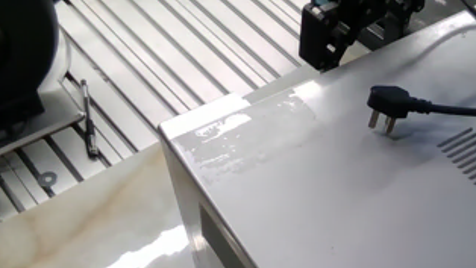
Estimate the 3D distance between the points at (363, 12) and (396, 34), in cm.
9.0
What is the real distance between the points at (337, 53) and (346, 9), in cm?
4.6
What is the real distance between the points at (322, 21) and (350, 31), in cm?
4.0
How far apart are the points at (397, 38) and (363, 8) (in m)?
0.09
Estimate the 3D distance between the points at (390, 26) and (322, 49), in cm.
11.5
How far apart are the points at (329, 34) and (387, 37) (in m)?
0.10
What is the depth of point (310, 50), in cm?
67.1
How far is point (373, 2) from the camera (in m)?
0.67
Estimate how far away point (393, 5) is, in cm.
68.5
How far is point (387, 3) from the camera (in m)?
0.67
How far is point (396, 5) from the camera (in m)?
0.69
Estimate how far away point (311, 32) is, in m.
0.65
